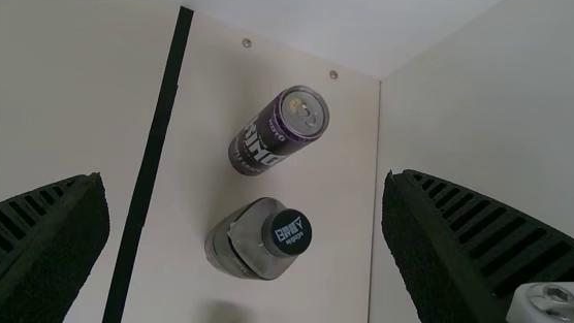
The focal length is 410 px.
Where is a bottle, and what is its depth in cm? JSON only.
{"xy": [256, 243], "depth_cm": 35.0}
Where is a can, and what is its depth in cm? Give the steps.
Location: (292, 121)
Edges: (263, 108), (291, 154)
Size in pixels = √((291 - 263)² + (154 - 108)²) = 54 px
Actual size ≈ 5.4 cm
Distance from the camera = focal length · actual size / size in pixels = 410 · 5.4 / 54 = 41.0 cm
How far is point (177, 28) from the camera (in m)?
0.53
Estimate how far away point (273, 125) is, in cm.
39.0
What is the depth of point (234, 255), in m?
0.36
